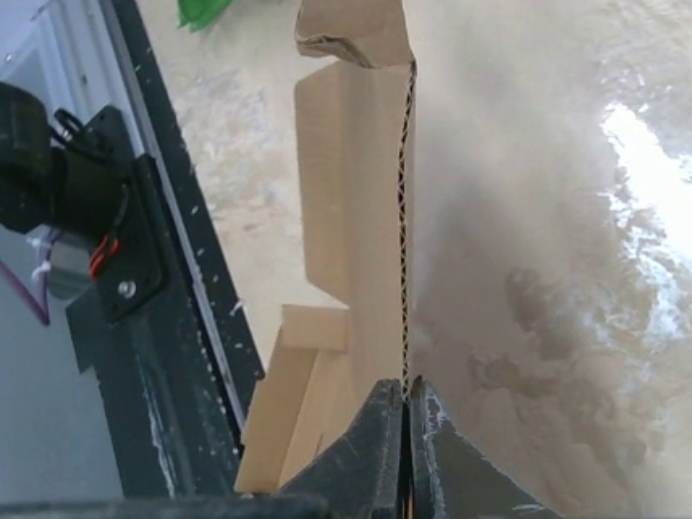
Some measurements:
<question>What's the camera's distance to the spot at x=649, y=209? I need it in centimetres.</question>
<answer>32.6 centimeters.</answer>
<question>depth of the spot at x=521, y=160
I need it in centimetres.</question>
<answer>37.6 centimeters.</answer>
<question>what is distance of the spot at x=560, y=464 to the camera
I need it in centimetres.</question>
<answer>31.8 centimeters.</answer>
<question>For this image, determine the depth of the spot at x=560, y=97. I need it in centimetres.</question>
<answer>37.3 centimeters.</answer>
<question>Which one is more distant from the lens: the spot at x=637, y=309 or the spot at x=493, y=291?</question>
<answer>The spot at x=493, y=291.</answer>
